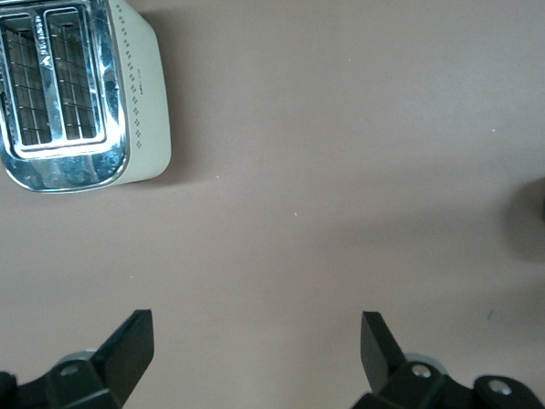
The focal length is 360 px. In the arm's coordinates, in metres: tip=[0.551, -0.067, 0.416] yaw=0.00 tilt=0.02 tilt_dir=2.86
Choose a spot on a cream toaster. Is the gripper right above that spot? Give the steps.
Cream toaster: pixel (70, 84)
Spot straight below the gripper: (279, 216)
Offset right in the image ~ -0.238 m
Offset up in the image ~ 0.182 m
Image right, in the arm's axes = (cos(yaw), sin(yaw)) = (cos(0.00), sin(0.00)) = (1.000, 0.000)
Image up, in the arm's axes = (-sin(yaw), cos(yaw)) = (0.000, 1.000)
Move = offset right * image right + offset up * image up = -0.238 * (1.000, 0.000) + 0.182 * (0.000, 1.000) = (-0.238, 0.182) m
New position = tip + move = (0.551, -0.067) + (-0.238, 0.182) = (0.313, 0.115) m
Distance to move = sqrt((-0.238)**2 + 0.182**2) = 0.300 m
Lined up (within 0.02 m)? 0.300 >= 0.02, so no
